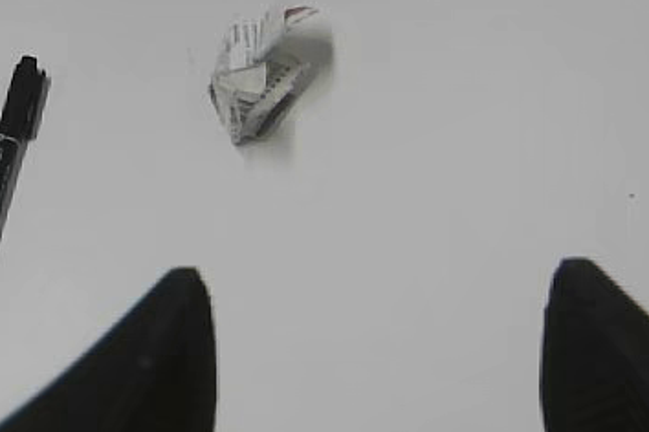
> Give the lateral move that would center the gripper on the waste paper at pixel [257, 70].
0.055 meters left
> How far in the gripper's pointing direction does the waste paper at pixel [257, 70] lie beyond the fingertips?
0.305 meters
